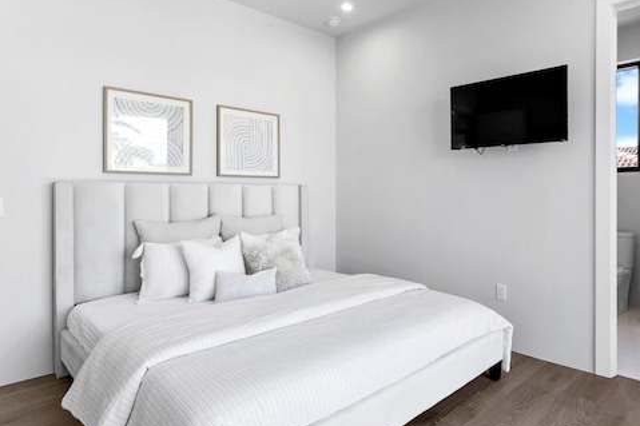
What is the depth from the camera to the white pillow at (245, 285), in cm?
262.9
